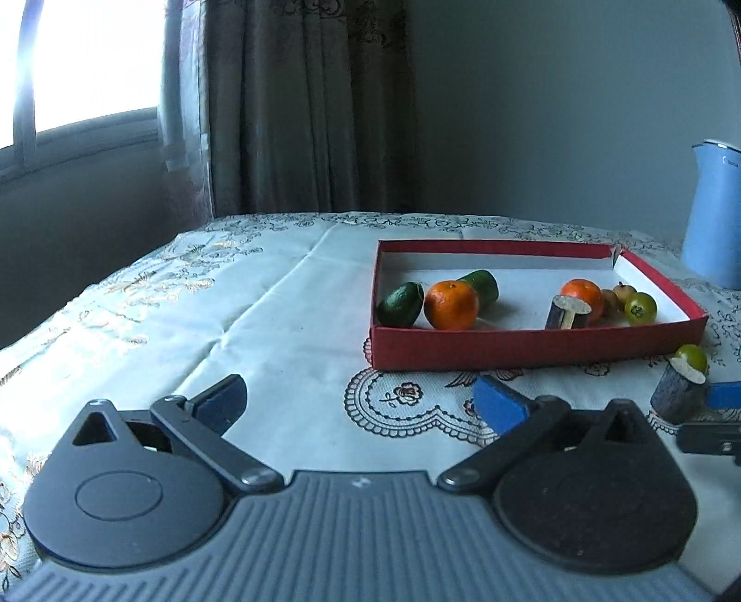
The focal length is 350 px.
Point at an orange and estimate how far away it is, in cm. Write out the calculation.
Location: (451, 302)
Endpoints: (423, 305), (479, 305)
Size in the image = 479 - 423 = 56 px
Actual size ≈ 4.3 cm
Depth = focal length * actual size / size in the image = 350 * 4.3 / 56 = 26.9 cm
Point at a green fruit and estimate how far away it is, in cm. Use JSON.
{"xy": [480, 281], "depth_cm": 28.0}
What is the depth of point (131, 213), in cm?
67.9
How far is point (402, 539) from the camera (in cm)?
4.5
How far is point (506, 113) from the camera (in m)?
0.99
